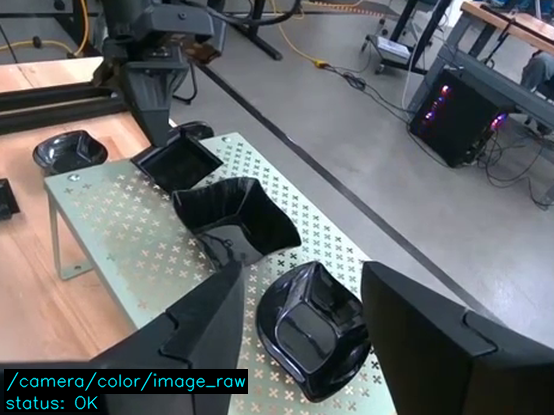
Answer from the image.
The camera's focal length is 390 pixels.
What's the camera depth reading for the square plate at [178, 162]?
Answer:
Approx. 0.37 metres.
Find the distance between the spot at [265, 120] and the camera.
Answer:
Approx. 2.50 metres.
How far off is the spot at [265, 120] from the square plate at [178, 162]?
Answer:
Approx. 2.19 metres.
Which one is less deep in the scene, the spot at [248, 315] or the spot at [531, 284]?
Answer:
The spot at [248, 315].
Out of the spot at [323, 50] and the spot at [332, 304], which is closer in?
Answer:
The spot at [332, 304].
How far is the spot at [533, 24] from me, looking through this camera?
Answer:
Approx. 2.58 metres.
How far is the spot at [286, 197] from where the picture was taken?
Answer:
Approx. 0.41 metres.
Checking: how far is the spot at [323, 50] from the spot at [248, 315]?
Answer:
Approx. 3.73 metres.
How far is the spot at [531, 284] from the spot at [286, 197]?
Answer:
Approx. 2.17 metres.
